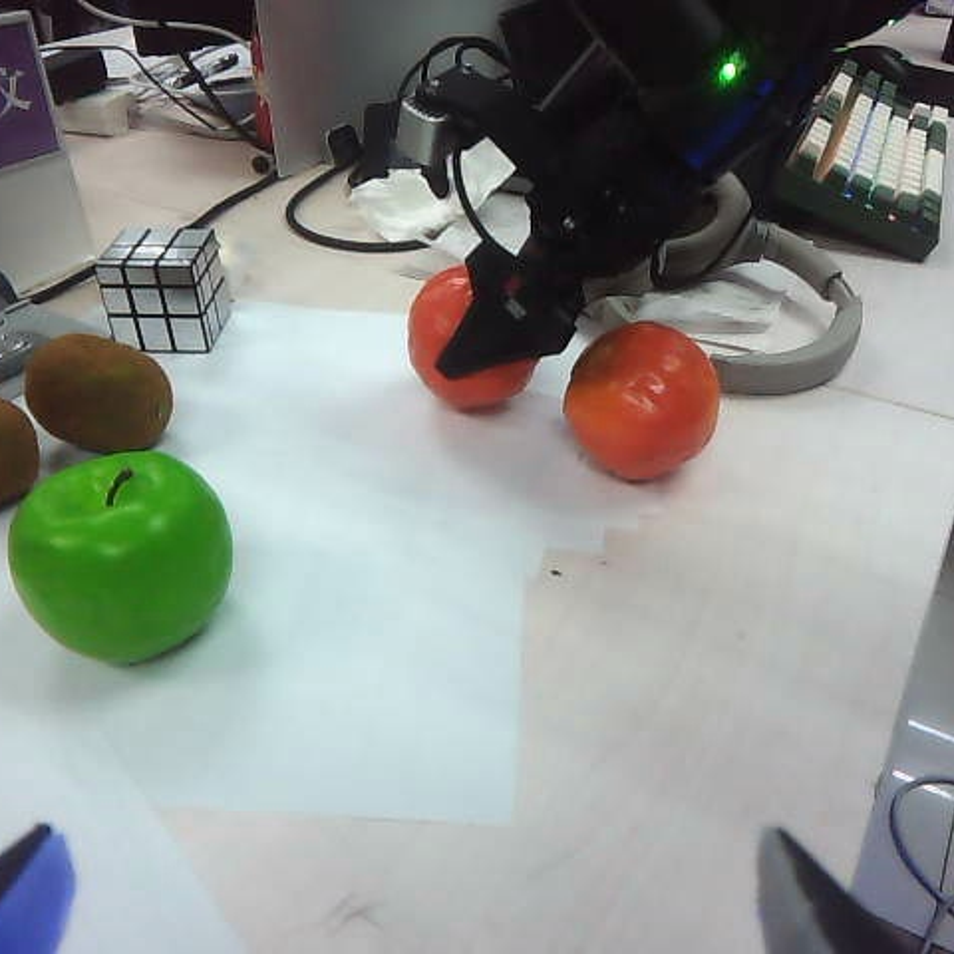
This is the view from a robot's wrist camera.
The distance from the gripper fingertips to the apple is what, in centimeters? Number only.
26.5

